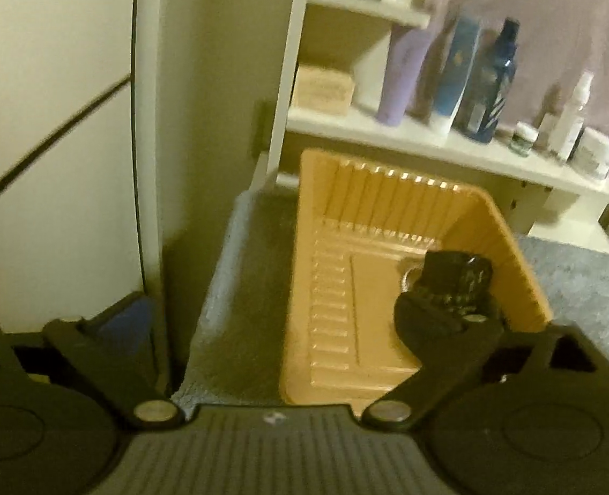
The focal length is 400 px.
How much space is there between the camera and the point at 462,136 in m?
0.439

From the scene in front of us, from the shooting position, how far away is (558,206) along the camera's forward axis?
552mm

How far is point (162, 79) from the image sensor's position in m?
0.446

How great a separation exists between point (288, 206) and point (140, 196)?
0.221 metres

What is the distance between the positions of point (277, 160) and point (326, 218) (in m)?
0.079

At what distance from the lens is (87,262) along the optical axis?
1.267ft

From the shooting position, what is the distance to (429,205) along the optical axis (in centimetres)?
41.1

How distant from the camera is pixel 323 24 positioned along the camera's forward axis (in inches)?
15.99

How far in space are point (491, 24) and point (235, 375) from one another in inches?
17.68

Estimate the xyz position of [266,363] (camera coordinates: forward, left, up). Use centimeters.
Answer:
(28.1, 2.6, -8.5)

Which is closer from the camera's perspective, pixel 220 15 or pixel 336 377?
pixel 336 377

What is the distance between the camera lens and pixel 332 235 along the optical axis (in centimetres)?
40.1

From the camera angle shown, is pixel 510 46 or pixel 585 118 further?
pixel 585 118

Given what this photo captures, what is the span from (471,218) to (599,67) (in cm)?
30.0

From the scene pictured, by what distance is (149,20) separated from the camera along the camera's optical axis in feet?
1.175

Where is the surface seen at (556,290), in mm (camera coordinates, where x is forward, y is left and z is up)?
(407, -301, -59)

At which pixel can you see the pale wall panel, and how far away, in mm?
(16, 74), 201 mm

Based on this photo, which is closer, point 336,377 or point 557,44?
point 336,377
